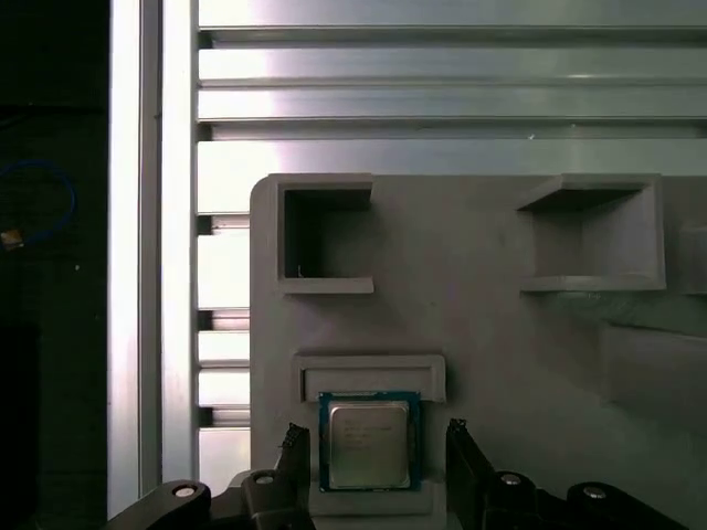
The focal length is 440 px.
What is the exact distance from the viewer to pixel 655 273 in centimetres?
13.7

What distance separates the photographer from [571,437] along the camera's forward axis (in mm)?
175

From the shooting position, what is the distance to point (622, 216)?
0.493 feet

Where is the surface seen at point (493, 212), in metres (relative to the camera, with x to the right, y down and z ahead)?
(0.057, -0.024, 0.177)

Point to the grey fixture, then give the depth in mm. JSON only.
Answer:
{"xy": [475, 320], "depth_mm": 175}

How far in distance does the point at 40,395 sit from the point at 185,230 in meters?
1.094

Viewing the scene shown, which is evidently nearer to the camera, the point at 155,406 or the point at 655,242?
the point at 655,242

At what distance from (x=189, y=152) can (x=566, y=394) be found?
0.184 meters

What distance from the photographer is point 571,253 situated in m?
0.177

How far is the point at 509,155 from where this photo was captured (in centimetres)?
18.5

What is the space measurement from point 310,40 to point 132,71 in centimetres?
7.8

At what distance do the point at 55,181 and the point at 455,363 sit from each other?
1.162 metres

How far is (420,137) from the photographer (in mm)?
186

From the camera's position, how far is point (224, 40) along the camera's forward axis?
18.8 centimetres

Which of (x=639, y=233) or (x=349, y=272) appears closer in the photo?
(x=639, y=233)

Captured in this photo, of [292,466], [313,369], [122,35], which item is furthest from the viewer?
[122,35]

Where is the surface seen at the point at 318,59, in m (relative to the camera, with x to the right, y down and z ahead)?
(-0.015, -0.091, 0.186)

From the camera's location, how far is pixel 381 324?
17.5 centimetres

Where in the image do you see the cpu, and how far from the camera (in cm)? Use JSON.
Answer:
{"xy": [370, 441], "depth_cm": 15.9}
